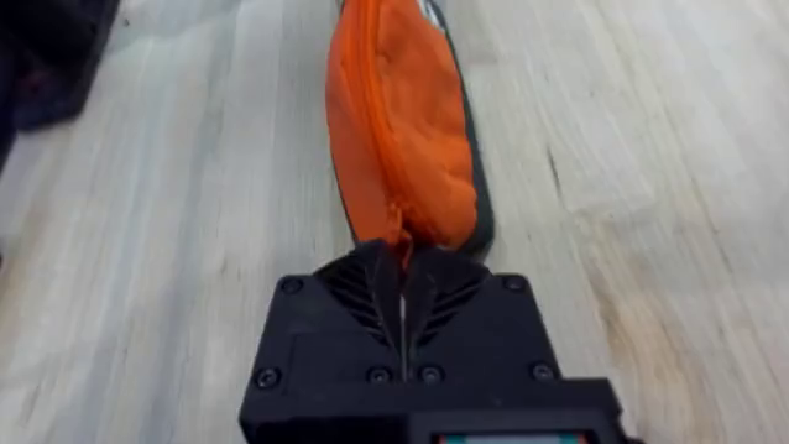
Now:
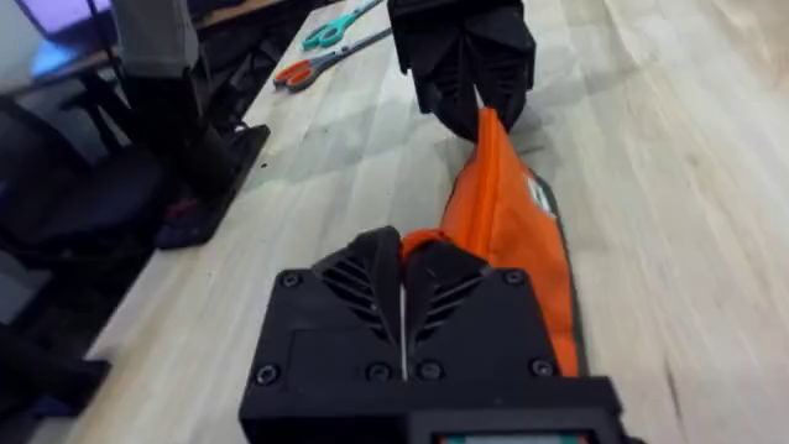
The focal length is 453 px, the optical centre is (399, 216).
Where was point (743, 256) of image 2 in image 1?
[611, 56]
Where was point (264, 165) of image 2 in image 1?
[126, 22]
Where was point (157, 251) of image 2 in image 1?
[19, 134]
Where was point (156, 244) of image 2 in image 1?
[15, 124]
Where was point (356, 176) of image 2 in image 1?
[237, 23]
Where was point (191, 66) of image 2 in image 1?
out of view
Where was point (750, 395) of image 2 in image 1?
[608, 170]
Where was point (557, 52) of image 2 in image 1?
out of view
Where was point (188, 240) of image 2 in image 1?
[53, 114]
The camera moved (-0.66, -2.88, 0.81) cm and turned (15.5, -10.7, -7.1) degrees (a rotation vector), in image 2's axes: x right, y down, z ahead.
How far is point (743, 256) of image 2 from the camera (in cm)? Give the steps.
In image 1: (611, 56)
Lens distortion: small
With the camera's turn undone = (611, 56) rotated by (-15.5, 10.7, 7.1) degrees = (723, 208)
Parallax in y = 208 - 256 = -48 px
Pixels from centre = 208 - 216 = -8 px
Depth = (focal length · move down - pixels from centre · move ahead) / parallax = (453 · (-2.88) - (-8) · 0.81) / (-48) = (-1304.64 - (-6.48)) / (-48) = -1298.16 / (-48) = 27.0 cm
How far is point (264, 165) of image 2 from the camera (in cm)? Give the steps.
In image 1: (126, 22)
Lens distortion: small
With the camera's turn undone = (126, 22) rotated by (-15.5, 10.7, 7.1) degrees = (261, 142)
Parallax in y = 142 - 165 = -23 px
Pixels from centre = 142 - 216 = -74 px
Depth = (focal length · move down - pixels from centre · move ahead) / parallax = (453 · (-2.88) - (-74) · 0.81) / (-23) = (-1304.64 - (-59.94)) / (-23) = -1244.7 / (-23) = 54.1 cm
